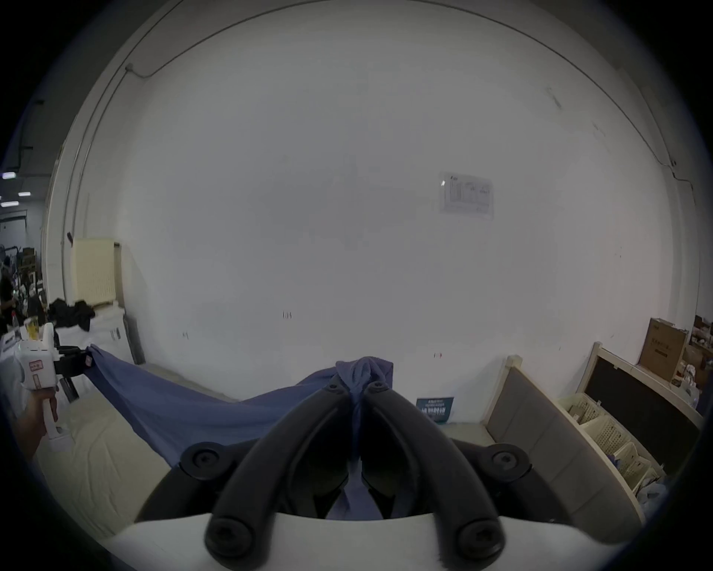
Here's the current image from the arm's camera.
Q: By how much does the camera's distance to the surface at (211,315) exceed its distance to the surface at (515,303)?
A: Around 111 millimetres.
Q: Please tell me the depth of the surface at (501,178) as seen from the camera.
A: Around 651 millimetres.
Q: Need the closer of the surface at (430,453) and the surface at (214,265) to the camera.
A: The surface at (430,453).
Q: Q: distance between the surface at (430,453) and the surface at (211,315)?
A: Around 1053 millimetres.
